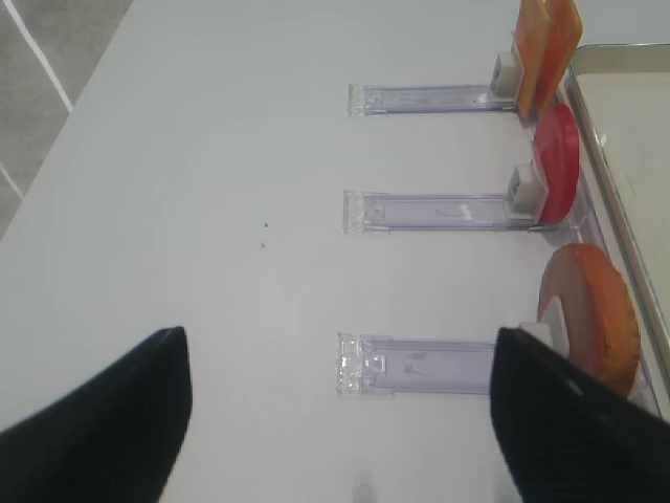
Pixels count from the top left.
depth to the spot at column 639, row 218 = 38.6 cm.
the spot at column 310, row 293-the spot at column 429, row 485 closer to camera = The spot at column 429, row 485.
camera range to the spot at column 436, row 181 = 42.7 cm.
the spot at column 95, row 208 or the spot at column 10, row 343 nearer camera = The spot at column 10, row 343.
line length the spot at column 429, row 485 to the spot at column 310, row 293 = 14.6 cm.
